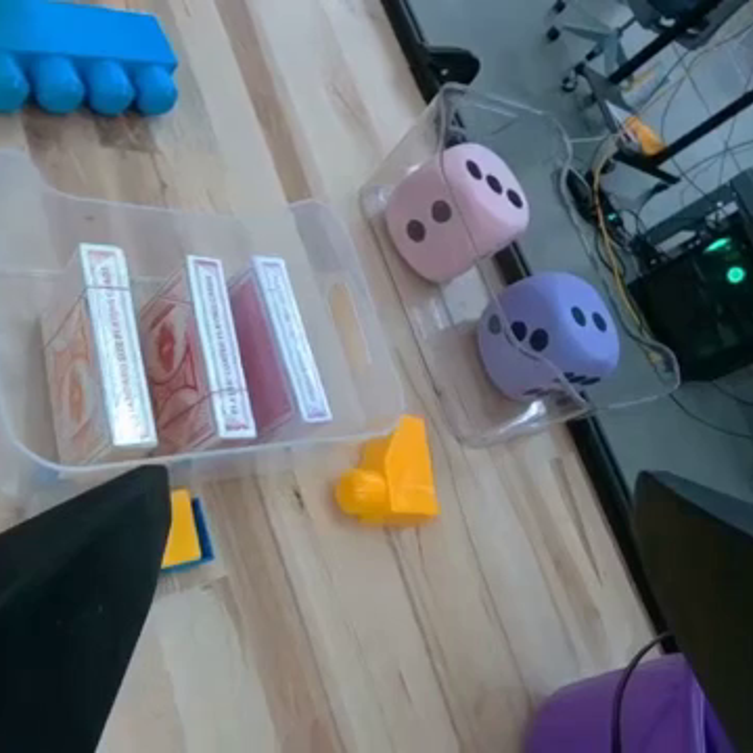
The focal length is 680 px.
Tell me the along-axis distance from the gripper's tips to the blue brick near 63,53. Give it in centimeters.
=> around 32.1 cm
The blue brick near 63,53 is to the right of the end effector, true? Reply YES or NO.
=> NO
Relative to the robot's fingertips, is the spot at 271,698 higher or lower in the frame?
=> lower
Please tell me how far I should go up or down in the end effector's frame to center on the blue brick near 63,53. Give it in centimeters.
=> 9.3 cm up
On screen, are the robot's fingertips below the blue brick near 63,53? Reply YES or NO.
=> YES
